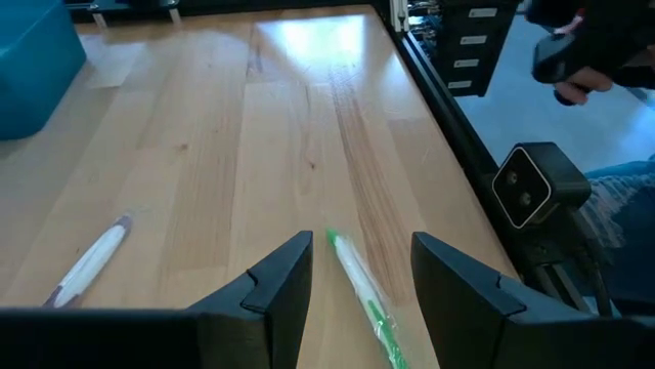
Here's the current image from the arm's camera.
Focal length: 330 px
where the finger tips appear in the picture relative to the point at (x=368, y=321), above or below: above
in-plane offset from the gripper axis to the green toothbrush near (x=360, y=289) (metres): right 0.008 / down 0.070
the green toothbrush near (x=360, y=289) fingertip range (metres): 0.100
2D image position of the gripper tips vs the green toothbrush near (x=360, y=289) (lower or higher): higher
